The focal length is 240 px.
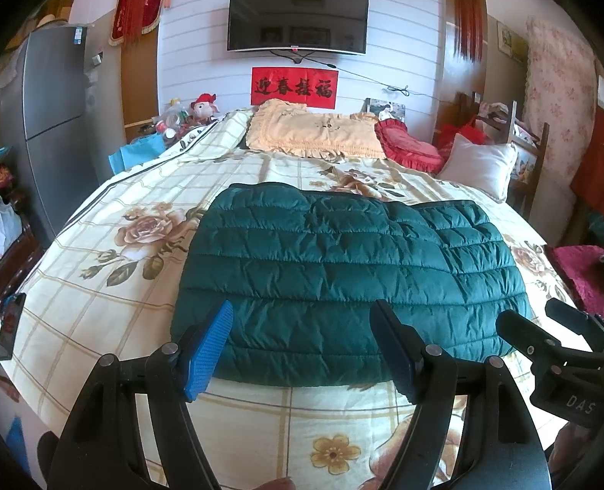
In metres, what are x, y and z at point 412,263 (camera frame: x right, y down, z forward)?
(0.113, 0.019, 0.221)

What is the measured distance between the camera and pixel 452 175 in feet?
2.987

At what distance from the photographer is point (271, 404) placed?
0.627 feet

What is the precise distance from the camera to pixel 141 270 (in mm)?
315

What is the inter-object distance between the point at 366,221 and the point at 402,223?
55 mm

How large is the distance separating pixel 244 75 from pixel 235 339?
140.9cm

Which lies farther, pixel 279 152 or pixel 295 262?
pixel 279 152

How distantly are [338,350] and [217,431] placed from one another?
14.3 cm

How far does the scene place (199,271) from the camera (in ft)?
0.708

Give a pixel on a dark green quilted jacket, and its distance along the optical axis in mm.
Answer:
[342, 278], 206 mm

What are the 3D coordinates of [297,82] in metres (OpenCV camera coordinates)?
(-0.026, -0.922, 1.106)

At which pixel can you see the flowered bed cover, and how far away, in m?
[111,286], 0.281 m

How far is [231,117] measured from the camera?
101.1 cm

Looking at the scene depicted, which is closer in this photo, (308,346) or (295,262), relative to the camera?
(308,346)

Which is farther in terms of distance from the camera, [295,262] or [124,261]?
[124,261]

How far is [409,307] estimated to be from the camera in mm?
192

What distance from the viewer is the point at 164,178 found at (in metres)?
0.620

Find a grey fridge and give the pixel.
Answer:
(51,122)

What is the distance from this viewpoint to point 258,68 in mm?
1052

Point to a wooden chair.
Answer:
[525,148]

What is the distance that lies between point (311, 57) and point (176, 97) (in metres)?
0.853
